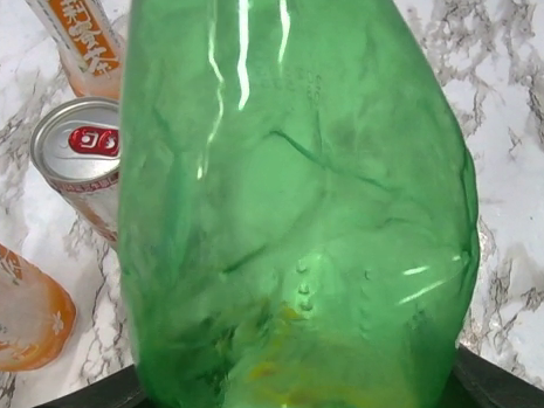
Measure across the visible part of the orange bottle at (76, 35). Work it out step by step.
True size ≈ 4.0 cm
Opposite edges: (58, 46), (107, 19)
Size in the image = sqrt((107 - 58)^2 + (46 - 19)^2) = 56 px
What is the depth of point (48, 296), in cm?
28.7
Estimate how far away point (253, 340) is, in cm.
7.8
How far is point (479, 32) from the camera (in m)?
0.445
